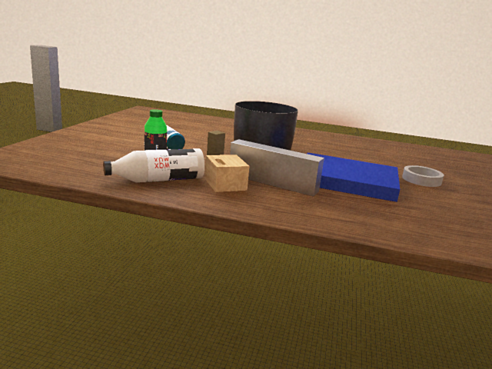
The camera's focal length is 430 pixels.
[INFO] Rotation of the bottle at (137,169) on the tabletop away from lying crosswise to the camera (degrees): 25
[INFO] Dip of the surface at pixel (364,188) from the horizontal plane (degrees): 90
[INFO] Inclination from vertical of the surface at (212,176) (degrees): 0
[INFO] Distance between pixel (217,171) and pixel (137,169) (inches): 6.4
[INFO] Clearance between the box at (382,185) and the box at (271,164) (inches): 0.6
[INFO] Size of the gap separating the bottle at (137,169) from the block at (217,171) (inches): 0.4
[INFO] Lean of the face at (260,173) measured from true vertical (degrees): 0
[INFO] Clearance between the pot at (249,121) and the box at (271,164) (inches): 4.2
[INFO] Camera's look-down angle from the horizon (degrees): 20
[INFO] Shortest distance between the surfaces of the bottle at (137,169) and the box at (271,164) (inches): 3.0
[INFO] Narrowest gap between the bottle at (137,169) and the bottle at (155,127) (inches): 3.3
